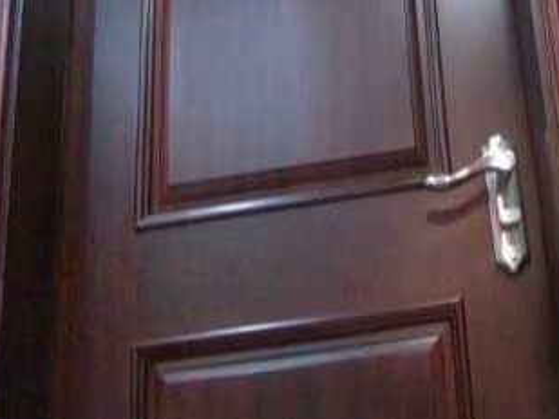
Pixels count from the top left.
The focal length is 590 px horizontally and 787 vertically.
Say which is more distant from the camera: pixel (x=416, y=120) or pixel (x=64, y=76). Pixel (x=64, y=76) is the farther one.
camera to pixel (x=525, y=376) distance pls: Maybe 67.0 cm.
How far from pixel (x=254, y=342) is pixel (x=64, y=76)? Estimated: 43.1 cm.
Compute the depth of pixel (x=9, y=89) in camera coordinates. Roughly 86.3 cm.
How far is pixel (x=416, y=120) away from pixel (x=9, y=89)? ~53.8 cm
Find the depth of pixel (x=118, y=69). Roughly 95.8 cm from the viewpoint.
